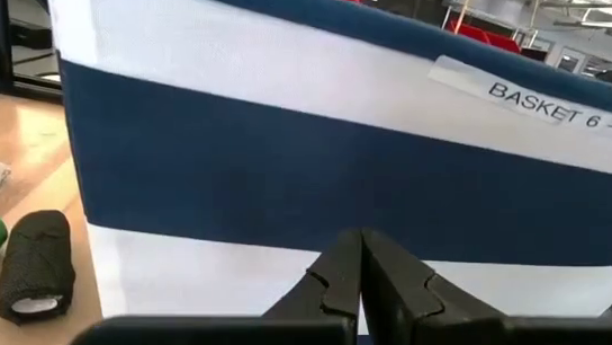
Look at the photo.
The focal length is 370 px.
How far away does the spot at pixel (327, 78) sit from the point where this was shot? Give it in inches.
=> around 4.6in
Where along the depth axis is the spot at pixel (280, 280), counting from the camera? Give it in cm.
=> around 17.1cm
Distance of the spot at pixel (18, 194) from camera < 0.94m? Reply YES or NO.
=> YES
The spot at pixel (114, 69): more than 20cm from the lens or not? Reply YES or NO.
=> NO
